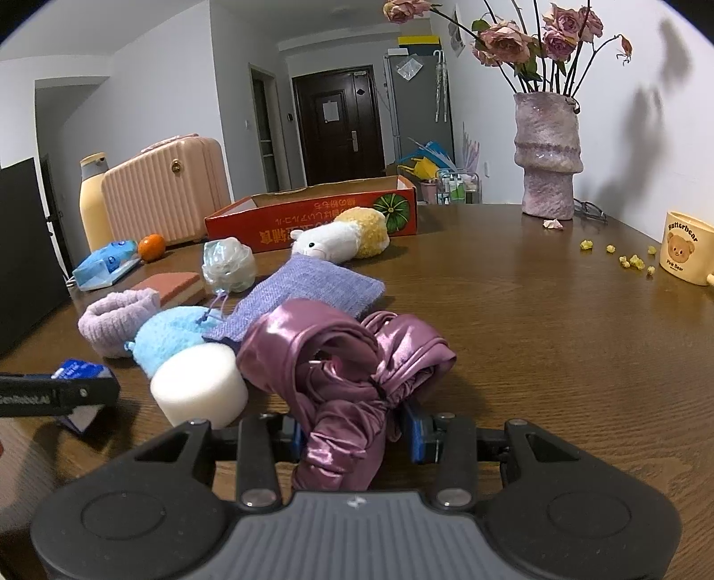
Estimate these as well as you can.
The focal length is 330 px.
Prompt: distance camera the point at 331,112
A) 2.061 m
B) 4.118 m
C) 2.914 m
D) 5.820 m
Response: B

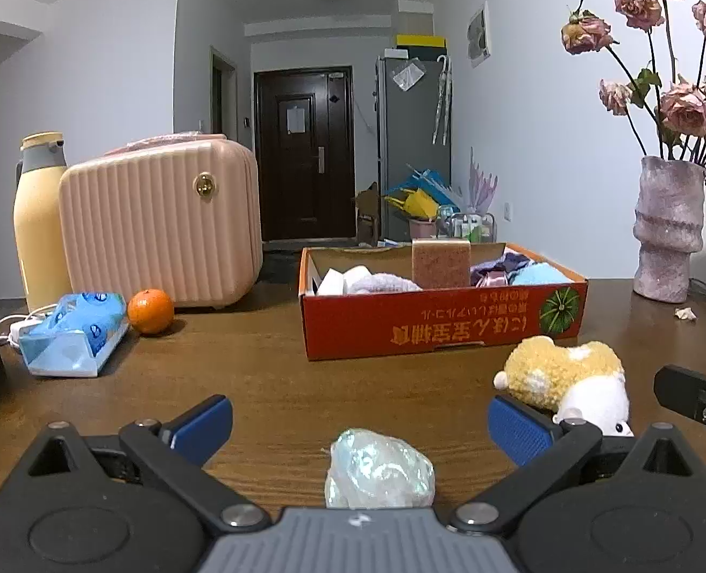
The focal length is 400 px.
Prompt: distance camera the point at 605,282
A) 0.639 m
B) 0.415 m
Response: A

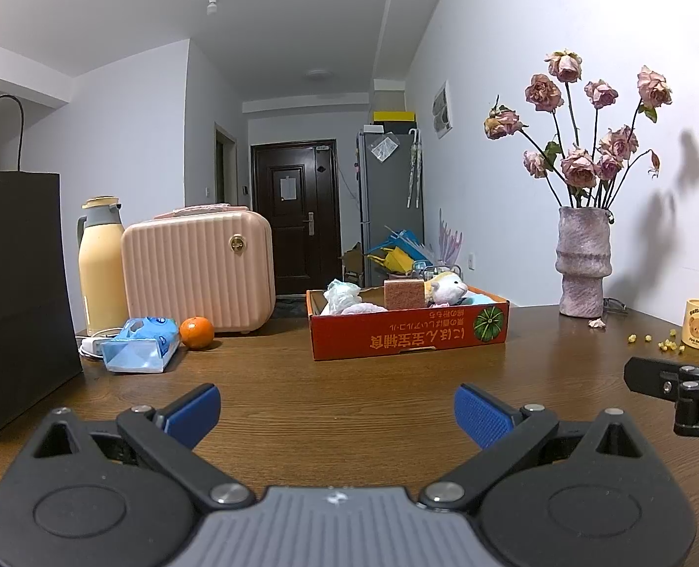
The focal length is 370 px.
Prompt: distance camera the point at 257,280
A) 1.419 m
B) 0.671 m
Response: B

